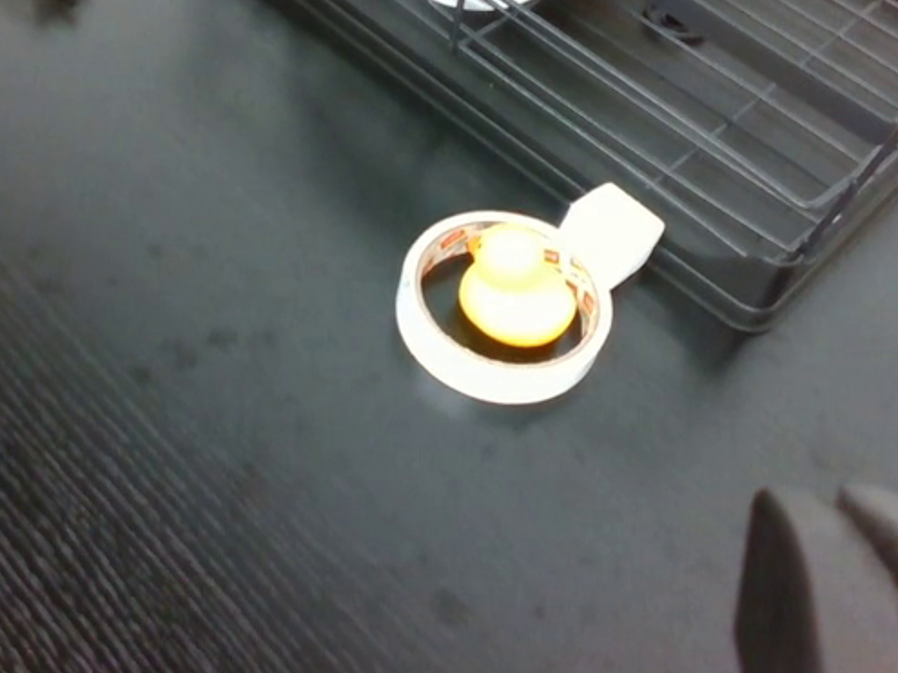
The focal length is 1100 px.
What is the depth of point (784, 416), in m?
0.488
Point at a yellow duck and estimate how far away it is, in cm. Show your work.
Pixel: (516, 289)
Opposite edges: (517, 224), (517, 347)
Apparent size = 347 − 224 = 123 px
Actual size ≈ 5.4 cm
Distance from the camera = focal length × actual size / apparent size = 1100 × 5.4 / 123 = 48.3 cm
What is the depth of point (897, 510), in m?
0.108
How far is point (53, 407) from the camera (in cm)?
43.2
